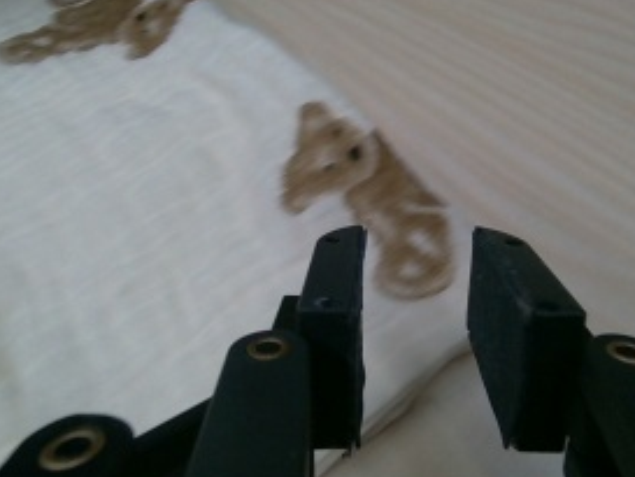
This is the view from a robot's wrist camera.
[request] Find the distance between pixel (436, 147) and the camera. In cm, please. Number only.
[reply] 18.3
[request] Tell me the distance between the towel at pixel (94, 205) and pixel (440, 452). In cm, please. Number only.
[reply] 14.4
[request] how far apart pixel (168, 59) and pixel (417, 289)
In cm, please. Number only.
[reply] 15.2
